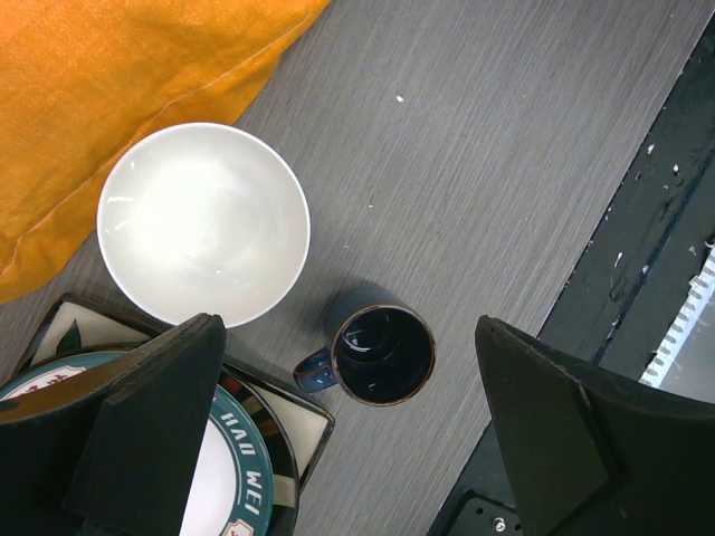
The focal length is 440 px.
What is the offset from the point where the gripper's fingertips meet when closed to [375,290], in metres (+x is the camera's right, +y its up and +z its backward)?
(0.016, 0.004, -0.159)

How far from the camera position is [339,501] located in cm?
35.3

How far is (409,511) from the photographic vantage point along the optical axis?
14.32 inches

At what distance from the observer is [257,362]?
32.9 cm

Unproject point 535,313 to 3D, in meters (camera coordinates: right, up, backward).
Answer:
(0.145, -0.035, -0.357)

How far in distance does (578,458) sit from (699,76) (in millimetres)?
404

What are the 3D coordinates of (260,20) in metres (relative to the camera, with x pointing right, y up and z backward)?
(-0.054, 0.139, -0.242)

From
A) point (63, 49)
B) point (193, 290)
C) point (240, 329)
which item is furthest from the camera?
point (240, 329)

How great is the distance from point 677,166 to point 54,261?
477mm

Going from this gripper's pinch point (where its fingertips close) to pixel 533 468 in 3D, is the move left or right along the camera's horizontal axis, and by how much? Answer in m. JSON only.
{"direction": "right", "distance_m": 0.045}

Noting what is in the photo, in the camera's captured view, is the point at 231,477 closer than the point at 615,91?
Yes

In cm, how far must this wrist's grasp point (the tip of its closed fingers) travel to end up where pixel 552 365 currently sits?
7.1

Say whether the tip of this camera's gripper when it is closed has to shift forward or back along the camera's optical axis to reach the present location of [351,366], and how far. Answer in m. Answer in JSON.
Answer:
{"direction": "forward", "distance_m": 0.154}

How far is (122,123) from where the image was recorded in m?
0.235

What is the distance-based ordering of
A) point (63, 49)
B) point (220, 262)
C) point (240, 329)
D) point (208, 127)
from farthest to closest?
point (240, 329) → point (220, 262) → point (208, 127) → point (63, 49)

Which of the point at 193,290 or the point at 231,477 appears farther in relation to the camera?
the point at 231,477

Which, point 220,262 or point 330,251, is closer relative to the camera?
point 220,262

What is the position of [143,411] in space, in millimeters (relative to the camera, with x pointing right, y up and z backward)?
(-45, -30, -92)

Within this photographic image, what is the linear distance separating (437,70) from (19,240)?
0.295 m

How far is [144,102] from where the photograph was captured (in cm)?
23.7

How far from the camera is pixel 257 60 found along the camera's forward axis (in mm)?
264

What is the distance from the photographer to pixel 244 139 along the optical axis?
0.811 ft

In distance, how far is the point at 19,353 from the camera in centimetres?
30.3

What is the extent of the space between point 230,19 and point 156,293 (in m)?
0.159

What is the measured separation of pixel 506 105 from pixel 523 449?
289 millimetres

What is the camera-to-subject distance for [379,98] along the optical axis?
1.041ft

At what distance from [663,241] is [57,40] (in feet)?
1.407
